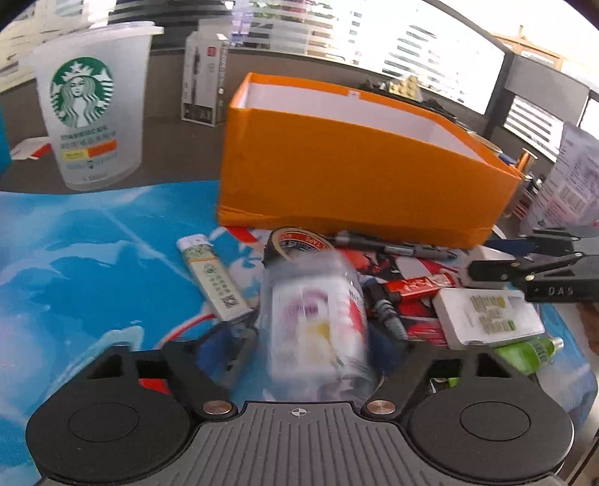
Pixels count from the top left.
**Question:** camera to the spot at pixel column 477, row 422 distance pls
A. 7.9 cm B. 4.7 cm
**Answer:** B

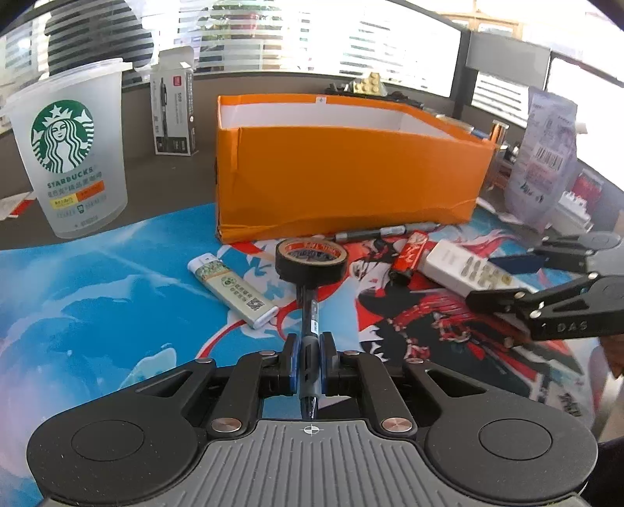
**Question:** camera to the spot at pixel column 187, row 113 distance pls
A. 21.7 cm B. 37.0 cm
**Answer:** B

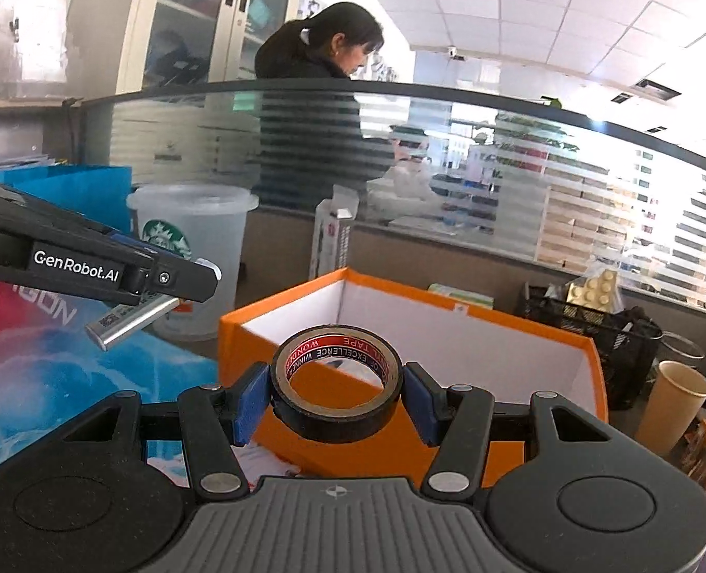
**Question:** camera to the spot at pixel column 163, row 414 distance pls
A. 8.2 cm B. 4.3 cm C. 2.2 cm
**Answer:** A

